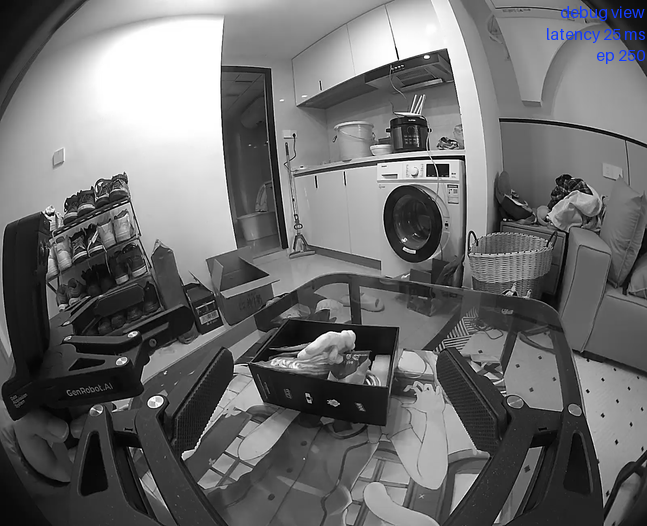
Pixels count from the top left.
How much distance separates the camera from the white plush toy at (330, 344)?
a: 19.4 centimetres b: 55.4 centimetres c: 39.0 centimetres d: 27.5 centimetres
d

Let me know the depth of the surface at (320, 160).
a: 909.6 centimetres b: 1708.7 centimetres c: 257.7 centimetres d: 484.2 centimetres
c

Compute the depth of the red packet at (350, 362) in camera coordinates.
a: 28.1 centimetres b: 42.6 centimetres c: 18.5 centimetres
a

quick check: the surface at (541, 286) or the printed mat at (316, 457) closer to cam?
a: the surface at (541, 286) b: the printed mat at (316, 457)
b

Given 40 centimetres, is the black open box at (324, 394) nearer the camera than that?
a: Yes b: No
a

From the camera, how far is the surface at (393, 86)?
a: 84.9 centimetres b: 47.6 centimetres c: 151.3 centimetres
c

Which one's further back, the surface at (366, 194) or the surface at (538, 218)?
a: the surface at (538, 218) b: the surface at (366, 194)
b

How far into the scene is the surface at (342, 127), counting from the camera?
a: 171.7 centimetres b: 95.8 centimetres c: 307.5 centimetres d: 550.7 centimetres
a

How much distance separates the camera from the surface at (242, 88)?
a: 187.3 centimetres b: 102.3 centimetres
a

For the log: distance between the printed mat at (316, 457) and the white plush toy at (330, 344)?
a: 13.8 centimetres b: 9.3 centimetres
a

